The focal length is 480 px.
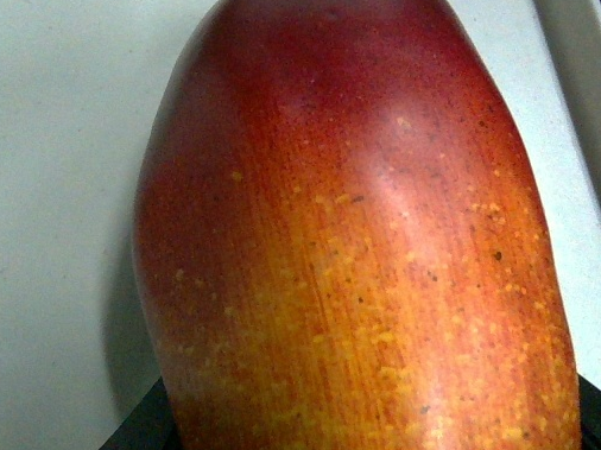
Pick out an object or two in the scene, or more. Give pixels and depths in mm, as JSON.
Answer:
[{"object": "smooth oval dark red mango", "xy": [350, 242], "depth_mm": 56}]

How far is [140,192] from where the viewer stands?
7.2 centimetres

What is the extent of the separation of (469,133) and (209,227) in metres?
0.035

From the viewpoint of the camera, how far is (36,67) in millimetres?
120

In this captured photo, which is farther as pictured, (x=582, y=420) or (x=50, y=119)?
(x=50, y=119)

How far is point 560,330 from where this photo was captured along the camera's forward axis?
6.2 centimetres

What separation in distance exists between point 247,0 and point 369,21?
0.065 ft

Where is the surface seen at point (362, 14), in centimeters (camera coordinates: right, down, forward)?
(0.9, -2.9, 6.5)

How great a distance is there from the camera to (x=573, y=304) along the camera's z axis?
110 millimetres

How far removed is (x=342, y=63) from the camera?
0.203 feet

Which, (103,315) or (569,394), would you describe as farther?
(103,315)

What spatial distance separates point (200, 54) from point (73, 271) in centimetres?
6.5

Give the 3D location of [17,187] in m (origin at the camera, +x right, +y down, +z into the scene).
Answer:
(-0.067, -0.009, 0.114)

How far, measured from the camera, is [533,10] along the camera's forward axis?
11.9 cm

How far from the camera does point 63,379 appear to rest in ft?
0.348

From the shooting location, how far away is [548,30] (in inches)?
4.60
